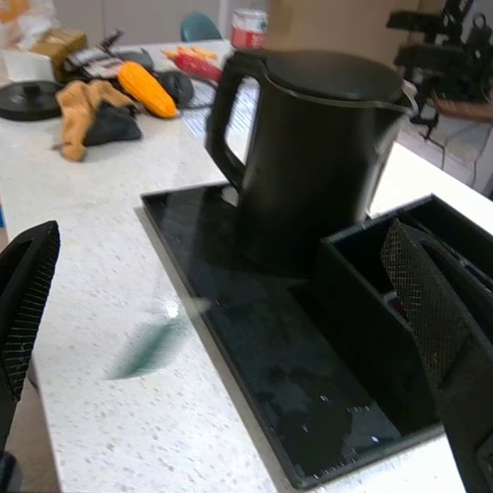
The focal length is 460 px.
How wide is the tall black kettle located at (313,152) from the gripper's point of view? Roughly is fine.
0.21 meters
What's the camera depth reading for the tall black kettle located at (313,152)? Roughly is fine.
0.42 meters
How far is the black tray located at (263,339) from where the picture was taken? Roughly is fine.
0.43 meters
